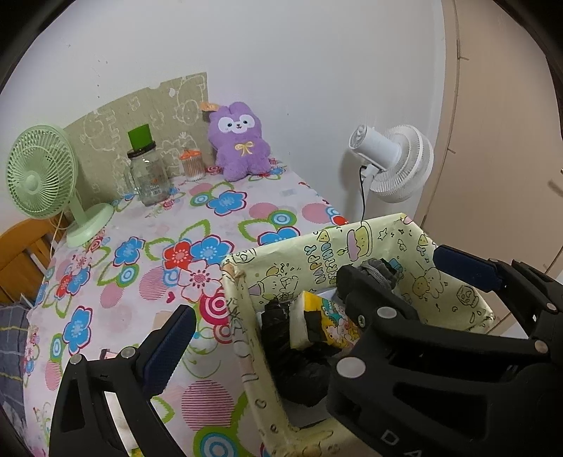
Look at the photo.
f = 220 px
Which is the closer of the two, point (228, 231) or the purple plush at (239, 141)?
point (228, 231)
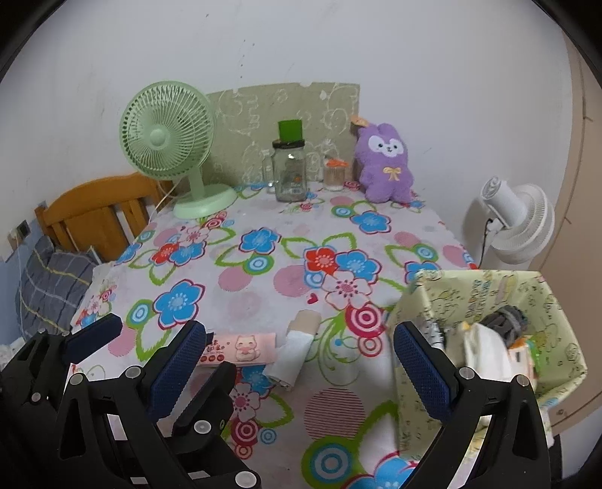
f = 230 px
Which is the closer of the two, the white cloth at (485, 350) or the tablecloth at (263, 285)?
white cloth
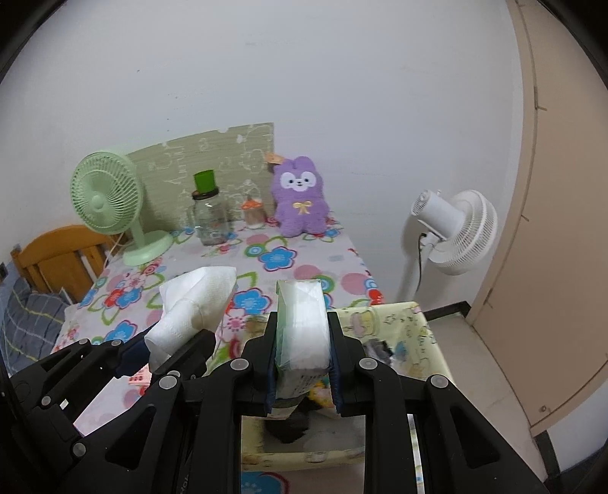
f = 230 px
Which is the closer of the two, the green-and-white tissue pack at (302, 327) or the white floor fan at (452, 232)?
green-and-white tissue pack
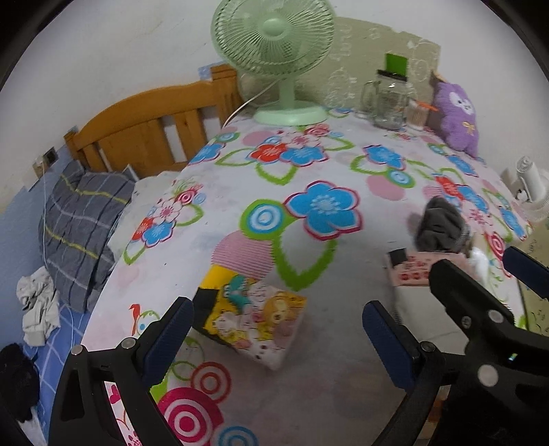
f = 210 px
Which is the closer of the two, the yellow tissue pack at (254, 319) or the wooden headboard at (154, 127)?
yellow tissue pack
